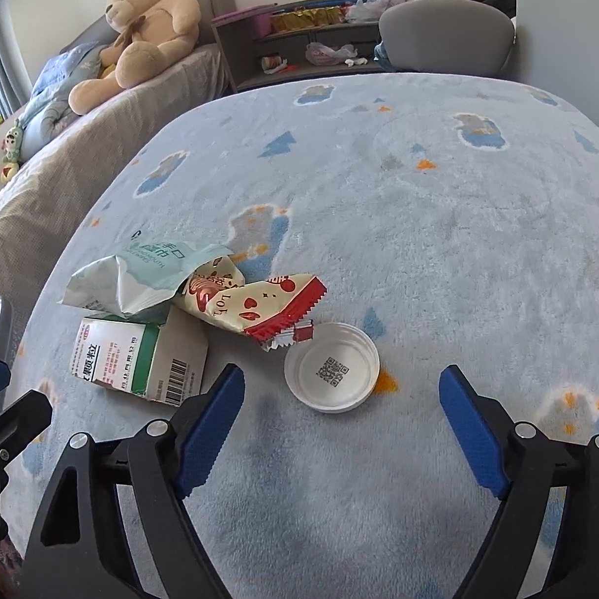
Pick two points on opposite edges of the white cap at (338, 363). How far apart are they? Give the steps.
True size ≈ 4.2 cm
Opposite edges: (299, 399), (368, 337)
Size in the image = √((368 − 299)² + (399 − 337)²) = 93 px
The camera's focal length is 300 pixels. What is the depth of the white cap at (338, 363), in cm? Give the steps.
Distance = focal length × true size ÷ size in the image = 300 × 4.2 ÷ 93 = 13.5 cm
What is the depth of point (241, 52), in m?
0.944
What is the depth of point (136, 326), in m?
0.127
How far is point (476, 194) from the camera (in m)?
0.192
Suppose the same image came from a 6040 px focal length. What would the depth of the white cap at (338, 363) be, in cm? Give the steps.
Distance = focal length × true size ÷ size in the image = 6040 × 4.2 ÷ 93 = 272.8 cm
